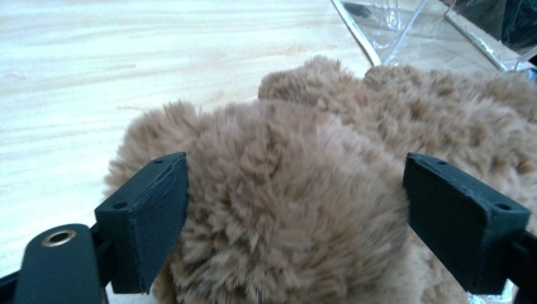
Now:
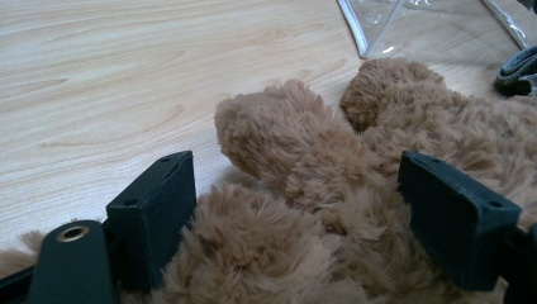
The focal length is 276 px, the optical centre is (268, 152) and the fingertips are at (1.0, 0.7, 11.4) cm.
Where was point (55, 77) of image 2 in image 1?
[127, 63]
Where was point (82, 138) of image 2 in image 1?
[147, 105]
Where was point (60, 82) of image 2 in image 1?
[131, 67]
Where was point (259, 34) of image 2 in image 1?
[284, 48]
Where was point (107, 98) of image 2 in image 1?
[166, 80]
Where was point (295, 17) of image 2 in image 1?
[313, 38]
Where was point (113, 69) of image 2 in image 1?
[171, 61]
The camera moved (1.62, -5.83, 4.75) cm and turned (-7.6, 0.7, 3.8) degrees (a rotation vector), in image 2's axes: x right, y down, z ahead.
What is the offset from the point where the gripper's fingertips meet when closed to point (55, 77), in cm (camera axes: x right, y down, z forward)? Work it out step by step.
In image 1: (127, 63)
Lens distortion: small
Without the rotation = (127, 63) rotated by (7.6, -0.7, -3.8) degrees = (108, 30)
Parallax in x = 108 - 55 = 53 px
Pixels from centre = 108 - 268 = -160 px
Depth = (focal length * move right - pixels from centre * move ahead) / parallax = (276 * 1.62 - (-160) * 4.75) / 53 = (447.12 - (-760)) / 53 = 1207.12 / 53 = 22.8 cm
Right of the camera ≈ -17.9 cm
Down from the camera ≈ -6.2 cm
Offset = (right, down, depth) - fingertips = (-17.9, -6.2, 22.8) - (1.0, 0.7, 11.4) = (-18.9, -6.9, 11.4) cm
Between the fingers? no
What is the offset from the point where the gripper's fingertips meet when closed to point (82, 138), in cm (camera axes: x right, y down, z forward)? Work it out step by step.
In image 1: (147, 105)
Lens distortion: small
Without the rotation = (147, 105) rotated by (7.6, -0.7, -3.8) degrees = (135, 75)
Parallax in y = 75 - 138 = -63 px
Pixels from centre = 75 - 152 = -77 px
Depth = (focal length * move down - pixels from centre * move ahead) / parallax = (276 * (-5.83) - (-77) * 4.75) / (-63) = (-1609.08 - (-365.75)) / (-63) = -1243.33 / (-63) = 19.7 cm
Right of the camera = (x - centre x) * depth / focal length = (82 - 268) * 19.7 / 276 = -13.3 cm
Down from the camera = (y - centre y) * depth / focal length = (138 - 152) * 19.7 / 276 = -1.0 cm
Offset = (right, down, depth) - fingertips = (-13.3, -1.0, 19.7) - (1.0, 0.7, 11.4) = (-14.3, -1.7, 8.3) cm
Between the fingers? no
